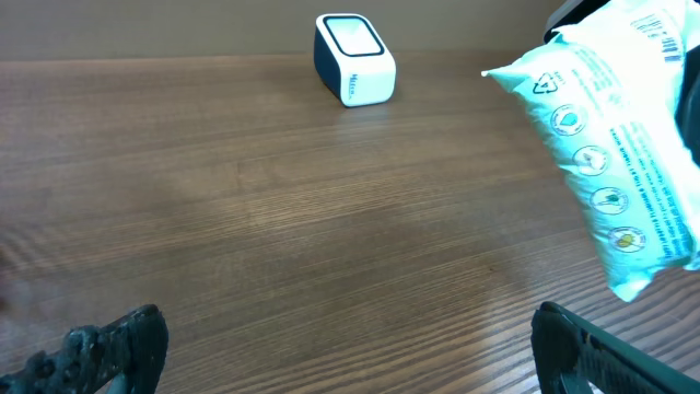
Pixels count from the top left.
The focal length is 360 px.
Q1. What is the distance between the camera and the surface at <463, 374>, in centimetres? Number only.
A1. 24.6

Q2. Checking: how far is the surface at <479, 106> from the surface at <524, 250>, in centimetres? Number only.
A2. 29.4

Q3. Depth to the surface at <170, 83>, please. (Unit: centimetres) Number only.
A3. 48.3

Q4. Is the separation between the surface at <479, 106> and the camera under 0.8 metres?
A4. yes

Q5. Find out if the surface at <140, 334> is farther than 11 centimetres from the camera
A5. no

